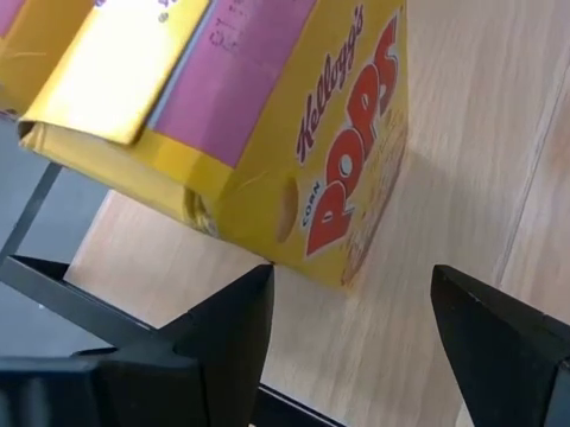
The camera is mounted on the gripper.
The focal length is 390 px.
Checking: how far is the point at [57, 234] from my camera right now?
Approx. 148.9cm.
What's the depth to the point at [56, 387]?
Approx. 3.8cm.
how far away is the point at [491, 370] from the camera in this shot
Approx. 7.2cm.
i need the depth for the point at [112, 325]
Approx. 16.4cm.
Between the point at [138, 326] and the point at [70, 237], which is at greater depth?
The point at [70, 237].
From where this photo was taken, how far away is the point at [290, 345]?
Approx. 16.1cm.
